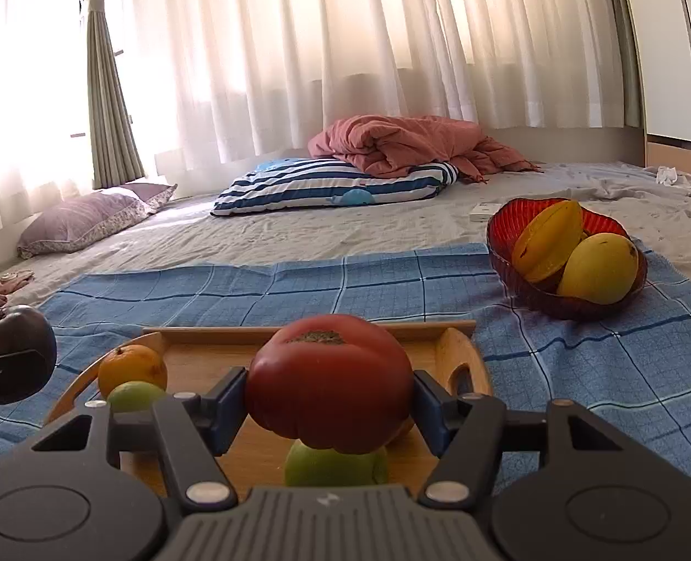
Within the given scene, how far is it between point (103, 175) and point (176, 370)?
1.479 meters

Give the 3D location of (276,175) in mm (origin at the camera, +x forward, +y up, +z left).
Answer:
(1217, 321, 208)

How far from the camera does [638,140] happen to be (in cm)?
139.2

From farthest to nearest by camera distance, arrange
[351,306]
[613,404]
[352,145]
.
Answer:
[352,145] > [351,306] > [613,404]

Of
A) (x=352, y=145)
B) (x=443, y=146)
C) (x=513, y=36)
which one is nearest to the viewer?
(x=352, y=145)

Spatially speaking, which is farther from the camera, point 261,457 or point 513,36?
point 513,36

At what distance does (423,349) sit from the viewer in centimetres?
38.9

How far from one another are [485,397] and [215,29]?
182.3 cm

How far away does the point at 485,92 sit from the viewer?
1.441 m

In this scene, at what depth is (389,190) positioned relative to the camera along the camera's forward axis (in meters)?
1.062

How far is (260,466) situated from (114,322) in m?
0.374

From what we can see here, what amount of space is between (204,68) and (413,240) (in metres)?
1.319

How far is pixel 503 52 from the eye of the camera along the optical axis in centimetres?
138.4

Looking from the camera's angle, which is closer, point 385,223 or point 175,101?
point 385,223

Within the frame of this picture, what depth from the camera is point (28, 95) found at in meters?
1.154

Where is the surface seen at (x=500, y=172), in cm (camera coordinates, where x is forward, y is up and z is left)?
(135.5, 38.3, -55.1)

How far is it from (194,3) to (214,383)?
5.637 ft

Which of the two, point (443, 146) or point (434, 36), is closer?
point (443, 146)

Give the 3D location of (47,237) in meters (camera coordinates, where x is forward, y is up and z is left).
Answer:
(1.131, 0.146, 1.013)

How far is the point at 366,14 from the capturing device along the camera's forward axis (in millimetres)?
1383

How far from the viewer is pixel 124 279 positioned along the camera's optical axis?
2.215 ft

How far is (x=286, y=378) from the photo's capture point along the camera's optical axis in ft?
0.386

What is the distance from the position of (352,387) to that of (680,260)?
632mm
